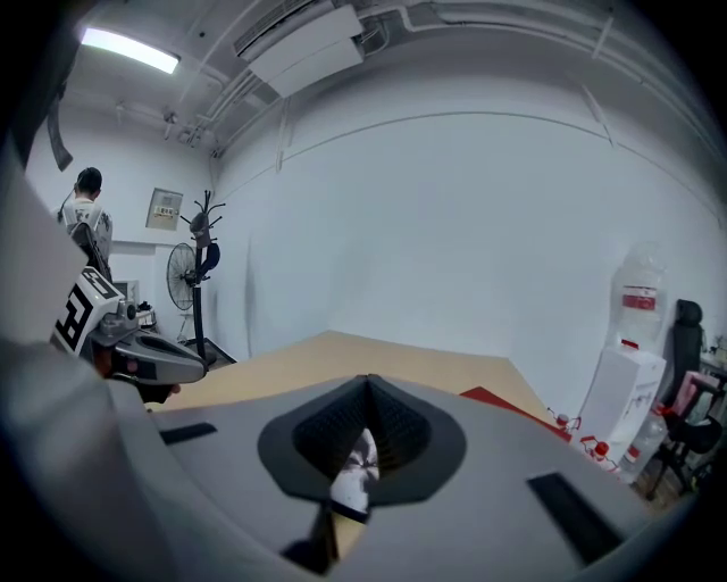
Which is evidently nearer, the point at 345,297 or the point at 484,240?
the point at 484,240

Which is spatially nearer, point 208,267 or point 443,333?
point 443,333

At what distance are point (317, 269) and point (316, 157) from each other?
88.8 cm

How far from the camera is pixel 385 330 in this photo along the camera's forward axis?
924mm

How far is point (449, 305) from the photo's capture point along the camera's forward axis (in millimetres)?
780

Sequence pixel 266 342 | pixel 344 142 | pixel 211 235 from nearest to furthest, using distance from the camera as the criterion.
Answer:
pixel 344 142
pixel 266 342
pixel 211 235

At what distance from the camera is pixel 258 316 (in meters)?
1.412

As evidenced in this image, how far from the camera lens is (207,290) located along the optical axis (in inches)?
77.18

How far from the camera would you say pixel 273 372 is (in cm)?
54.8

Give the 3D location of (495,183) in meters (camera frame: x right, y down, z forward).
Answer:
(0.675, -0.554, 0.635)

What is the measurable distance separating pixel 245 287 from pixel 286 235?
2.373 feet

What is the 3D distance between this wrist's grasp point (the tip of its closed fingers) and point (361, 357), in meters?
0.675

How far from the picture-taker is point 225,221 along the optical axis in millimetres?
1702

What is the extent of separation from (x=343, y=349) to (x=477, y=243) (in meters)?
0.833

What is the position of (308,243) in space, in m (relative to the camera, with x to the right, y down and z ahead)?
(-0.366, -0.345, 1.123)

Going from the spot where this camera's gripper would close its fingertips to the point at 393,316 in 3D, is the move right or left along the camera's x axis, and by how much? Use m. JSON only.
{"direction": "right", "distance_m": 0.181}

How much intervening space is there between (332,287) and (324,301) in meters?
0.115

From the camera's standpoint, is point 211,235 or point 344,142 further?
point 211,235

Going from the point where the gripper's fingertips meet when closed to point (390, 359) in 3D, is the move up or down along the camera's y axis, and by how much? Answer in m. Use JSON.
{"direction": "down", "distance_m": 0.242}

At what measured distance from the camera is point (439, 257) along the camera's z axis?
78.9cm

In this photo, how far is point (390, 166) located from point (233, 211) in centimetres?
183.7

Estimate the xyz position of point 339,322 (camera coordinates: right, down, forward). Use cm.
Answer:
(-13.9, 17.9, 104.9)

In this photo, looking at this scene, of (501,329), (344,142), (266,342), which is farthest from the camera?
(266,342)

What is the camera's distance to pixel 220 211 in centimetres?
178.0

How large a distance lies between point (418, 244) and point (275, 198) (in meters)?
1.264

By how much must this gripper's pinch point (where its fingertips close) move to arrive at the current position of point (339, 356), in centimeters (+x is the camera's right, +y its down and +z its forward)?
(-9.4, 23.2, 63.9)

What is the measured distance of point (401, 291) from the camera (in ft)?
2.880
